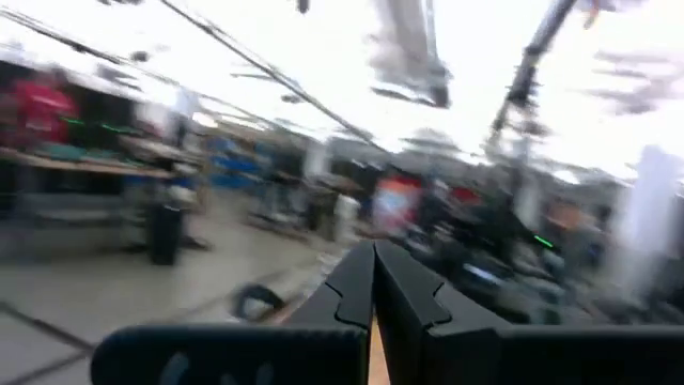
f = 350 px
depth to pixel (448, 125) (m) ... 5.0
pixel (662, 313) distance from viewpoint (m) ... 3.0
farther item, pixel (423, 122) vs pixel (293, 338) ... pixel (423, 122)
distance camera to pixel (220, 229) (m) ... 5.2
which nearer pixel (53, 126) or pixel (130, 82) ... pixel (53, 126)
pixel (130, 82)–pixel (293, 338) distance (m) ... 5.6
